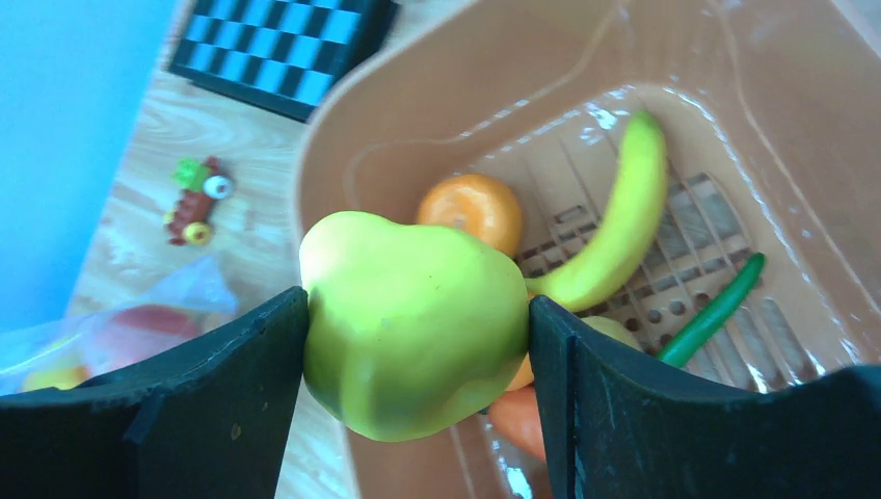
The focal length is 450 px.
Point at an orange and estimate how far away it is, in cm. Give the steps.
Pixel: (469, 203)
Endpoints: (430, 191), (521, 224)
Apparent size = sqrt((521 - 430)**2 + (224 - 191)**2) = 97 px
Real size ~ 7.0 cm
Distance from the camera = focal length * real size / apparent size = 450 * 7.0 / 97 = 32.5 cm
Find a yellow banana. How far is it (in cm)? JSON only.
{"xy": [591, 276], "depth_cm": 28.6}
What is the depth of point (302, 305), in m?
0.138
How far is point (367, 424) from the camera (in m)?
0.125
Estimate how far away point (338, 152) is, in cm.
29.0
